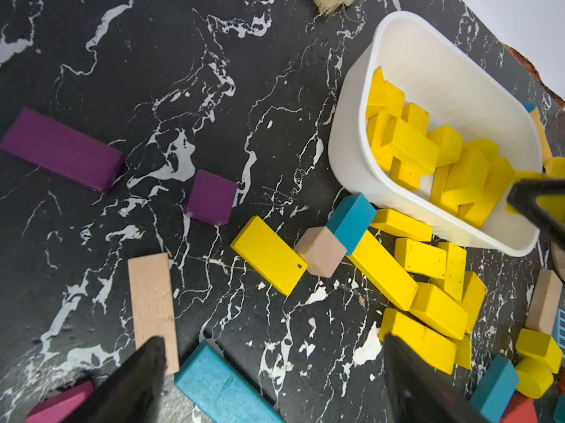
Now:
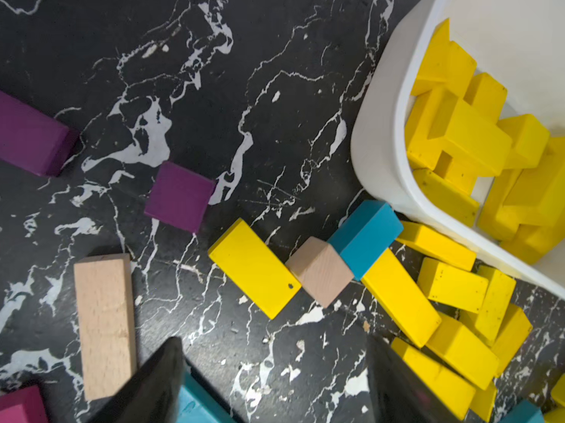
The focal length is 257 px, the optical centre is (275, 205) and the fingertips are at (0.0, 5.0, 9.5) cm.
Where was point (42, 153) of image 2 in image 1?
[101, 172]
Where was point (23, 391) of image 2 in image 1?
[77, 389]
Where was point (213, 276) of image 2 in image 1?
[235, 267]
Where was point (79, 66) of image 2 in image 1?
[124, 109]
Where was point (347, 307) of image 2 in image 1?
[344, 285]
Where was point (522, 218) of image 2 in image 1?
[459, 200]
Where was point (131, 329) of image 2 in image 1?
[174, 316]
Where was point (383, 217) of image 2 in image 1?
[361, 204]
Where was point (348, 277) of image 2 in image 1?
[343, 252]
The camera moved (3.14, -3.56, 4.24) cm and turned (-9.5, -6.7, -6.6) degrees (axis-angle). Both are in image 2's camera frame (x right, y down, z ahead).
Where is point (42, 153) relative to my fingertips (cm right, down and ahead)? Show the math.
In image 1: (101, 172)
Lens distortion: small
Without the rotation = (101, 172) rotated by (9.5, 6.7, 6.6) degrees = (143, 113)
Disparity in x = 143 - 42 = 101 px
Pixels from centre = 143 - 275 = -132 px
Depth = (focal length * move right - pixels from centre * move ahead) / disparity = (257 * 3.14 - (-132) * 4.24) / 101 = (806.98 - (-559.68)) / 101 = 1366.66 / 101 = 13.5 cm
Right of the camera ~ -12.3 cm
Down from the camera ~ -2.6 cm
From the fingertips = (right, down, depth) - fingertips = (-12.3, -2.6, 13.5) - (0.0, 5.0, 9.5) = (-12.3, -7.6, 4.0) cm
Between the fingers? no
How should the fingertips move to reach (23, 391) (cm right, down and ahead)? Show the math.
In image 1: (77, 389)
Lens distortion: small
Without the rotation = (77, 389) rotated by (9.5, 6.7, 6.6) degrees = (121, 302)
Disparity in x = 121 - 23 = 98 px
Pixels from centre = 121 - 275 = -154 px
Depth = (focal length * move right - pixels from centre * move ahead) / disparity = (257 * 3.14 - (-154) * 4.24) / 98 = (806.98 - (-652.96)) / 98 = 1459.94 / 98 = 14.9 cm
Right of the camera ~ -14.7 cm
Down from the camera ~ 10.2 cm
From the fingertips = (right, down, depth) - fingertips = (-14.7, 10.2, 14.9) - (0.0, 5.0, 9.5) = (-14.7, 5.2, 5.4) cm
Between the fingers? no
